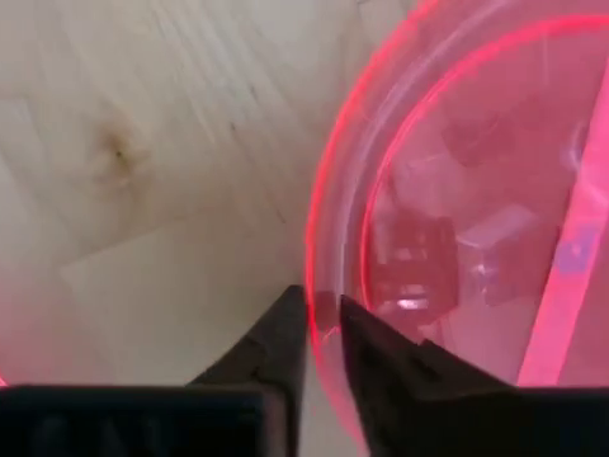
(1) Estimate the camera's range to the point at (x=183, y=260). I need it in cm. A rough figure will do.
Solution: Its depth is about 10 cm.
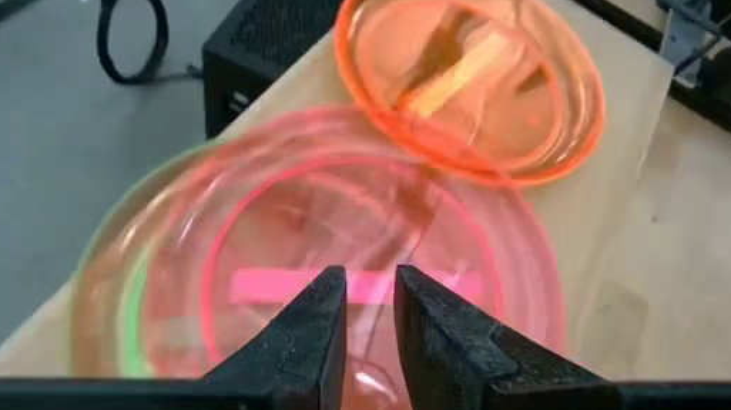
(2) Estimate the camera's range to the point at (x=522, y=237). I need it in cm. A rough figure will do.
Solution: Its depth is about 23 cm.
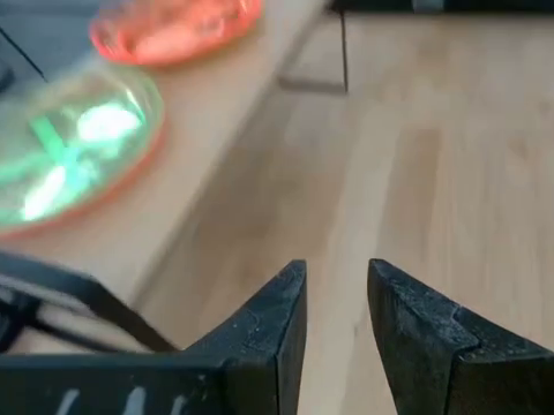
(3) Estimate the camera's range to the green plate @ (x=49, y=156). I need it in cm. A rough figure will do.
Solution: Its depth is about 28 cm.
